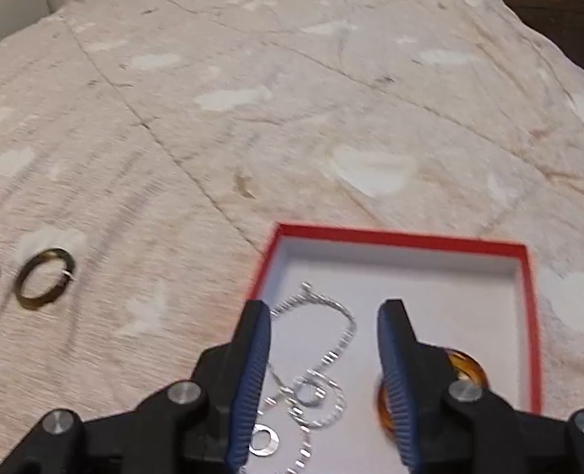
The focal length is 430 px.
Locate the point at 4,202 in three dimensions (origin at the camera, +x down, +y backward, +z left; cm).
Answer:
(-3.8, -48.4, 39.2)

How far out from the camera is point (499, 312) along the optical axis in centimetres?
30.2

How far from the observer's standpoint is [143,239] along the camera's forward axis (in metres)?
0.403

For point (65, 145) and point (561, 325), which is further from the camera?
point (65, 145)

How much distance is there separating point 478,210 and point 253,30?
649 millimetres

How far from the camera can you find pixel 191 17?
935 millimetres

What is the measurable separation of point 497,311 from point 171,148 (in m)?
0.417

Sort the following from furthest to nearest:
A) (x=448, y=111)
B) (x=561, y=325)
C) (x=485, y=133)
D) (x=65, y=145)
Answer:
(x=65, y=145) → (x=448, y=111) → (x=485, y=133) → (x=561, y=325)

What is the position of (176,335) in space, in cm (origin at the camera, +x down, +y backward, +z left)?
(7.9, -32.6, 9.2)

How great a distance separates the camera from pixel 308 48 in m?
0.716

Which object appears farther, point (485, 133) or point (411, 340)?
point (485, 133)

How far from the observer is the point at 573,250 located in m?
0.321

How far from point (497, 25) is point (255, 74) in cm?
47.6

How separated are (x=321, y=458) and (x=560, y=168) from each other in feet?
1.245

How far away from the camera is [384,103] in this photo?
541mm

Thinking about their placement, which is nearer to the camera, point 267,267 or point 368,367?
point 368,367

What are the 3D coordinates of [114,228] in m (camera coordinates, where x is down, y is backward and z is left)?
(-0.006, -0.418, 0.185)

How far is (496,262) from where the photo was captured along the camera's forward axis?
0.315 meters

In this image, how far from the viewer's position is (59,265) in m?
0.392

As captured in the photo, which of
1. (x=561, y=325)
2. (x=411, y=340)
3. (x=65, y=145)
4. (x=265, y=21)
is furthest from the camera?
(x=265, y=21)

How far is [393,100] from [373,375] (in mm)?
394

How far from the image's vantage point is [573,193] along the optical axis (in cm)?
37.1

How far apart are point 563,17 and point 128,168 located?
1.635m
